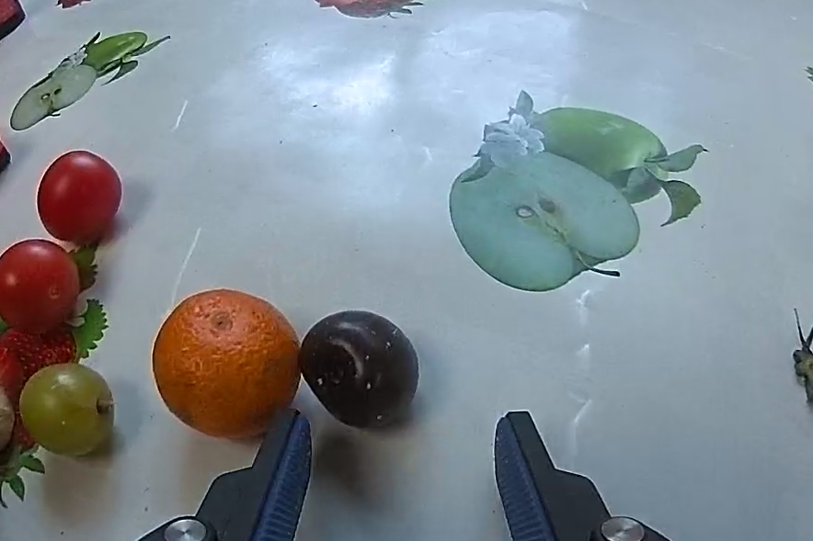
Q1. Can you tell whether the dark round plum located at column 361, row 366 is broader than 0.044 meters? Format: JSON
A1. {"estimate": false}

